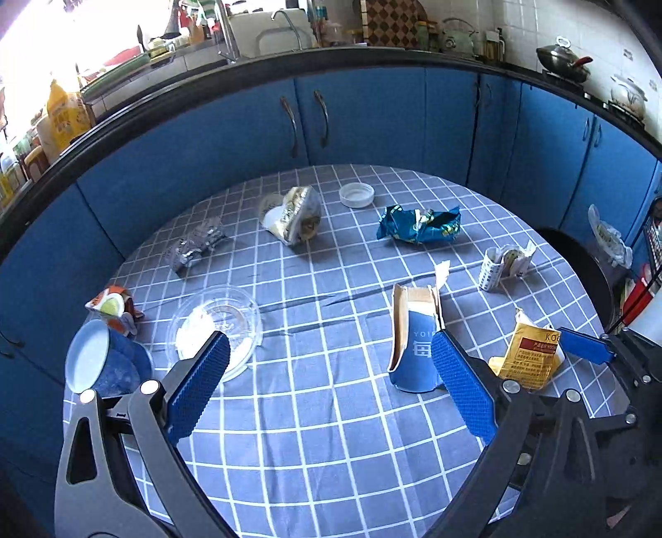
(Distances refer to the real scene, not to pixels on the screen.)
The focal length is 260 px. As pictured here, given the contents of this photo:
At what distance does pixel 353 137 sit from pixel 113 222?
0.46 metres

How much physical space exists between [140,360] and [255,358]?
0.11 m

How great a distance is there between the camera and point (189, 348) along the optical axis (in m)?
0.18

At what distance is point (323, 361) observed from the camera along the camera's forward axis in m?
0.17

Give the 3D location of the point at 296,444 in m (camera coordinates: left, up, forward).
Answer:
(0.021, -0.110, 0.130)

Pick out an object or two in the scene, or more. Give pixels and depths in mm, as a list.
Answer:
- blue carton [413,351]: 159 mm
- checked table [315,414]: 143 mm

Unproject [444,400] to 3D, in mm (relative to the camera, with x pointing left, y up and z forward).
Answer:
(-74, -86, 137)

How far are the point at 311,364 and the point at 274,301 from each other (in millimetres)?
65

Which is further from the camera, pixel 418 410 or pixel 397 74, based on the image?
pixel 397 74

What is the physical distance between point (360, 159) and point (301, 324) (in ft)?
1.43

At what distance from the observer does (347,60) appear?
0.36 meters

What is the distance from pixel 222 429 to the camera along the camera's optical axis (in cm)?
13.8

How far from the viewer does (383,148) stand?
1.769 feet

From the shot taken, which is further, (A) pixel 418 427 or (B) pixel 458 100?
(B) pixel 458 100

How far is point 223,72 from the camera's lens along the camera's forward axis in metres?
0.27

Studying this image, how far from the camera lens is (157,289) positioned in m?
0.23

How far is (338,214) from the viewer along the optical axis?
0.913 ft

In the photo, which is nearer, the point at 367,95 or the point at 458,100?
the point at 367,95
